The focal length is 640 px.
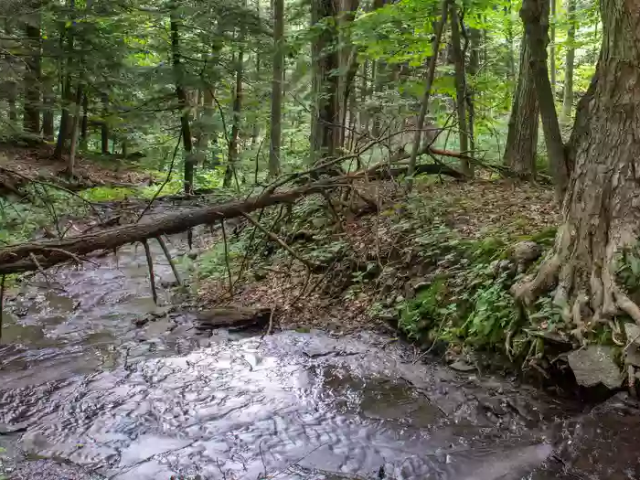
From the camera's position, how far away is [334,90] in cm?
1303

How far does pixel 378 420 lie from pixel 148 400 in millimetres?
2337

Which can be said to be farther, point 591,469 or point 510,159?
point 510,159

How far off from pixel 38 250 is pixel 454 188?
6615 millimetres

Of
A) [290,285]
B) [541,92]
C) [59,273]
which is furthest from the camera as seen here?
[59,273]

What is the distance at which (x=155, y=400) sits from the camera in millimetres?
6687

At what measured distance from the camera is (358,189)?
10449 mm

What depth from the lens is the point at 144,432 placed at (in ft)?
19.6

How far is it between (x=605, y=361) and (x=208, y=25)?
12.9m

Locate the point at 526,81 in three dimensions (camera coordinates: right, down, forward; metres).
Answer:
(3.61, -2.79, 10.82)

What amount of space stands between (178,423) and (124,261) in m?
7.77

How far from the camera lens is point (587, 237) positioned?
6348mm

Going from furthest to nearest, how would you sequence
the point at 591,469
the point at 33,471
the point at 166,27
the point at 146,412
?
1. the point at 166,27
2. the point at 146,412
3. the point at 33,471
4. the point at 591,469

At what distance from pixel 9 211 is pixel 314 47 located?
687 centimetres

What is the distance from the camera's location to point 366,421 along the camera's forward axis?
5.88 m

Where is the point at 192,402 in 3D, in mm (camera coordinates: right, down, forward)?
(-1204, 1590, 6597)

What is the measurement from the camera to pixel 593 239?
248 inches

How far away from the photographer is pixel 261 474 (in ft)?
16.6

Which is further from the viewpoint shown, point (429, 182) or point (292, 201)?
point (429, 182)

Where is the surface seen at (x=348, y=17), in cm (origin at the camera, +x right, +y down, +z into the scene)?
(57, -416, 1209)

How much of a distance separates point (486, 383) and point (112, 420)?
11.6ft

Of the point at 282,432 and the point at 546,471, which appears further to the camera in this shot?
the point at 282,432

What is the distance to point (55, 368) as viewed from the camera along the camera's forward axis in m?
7.77
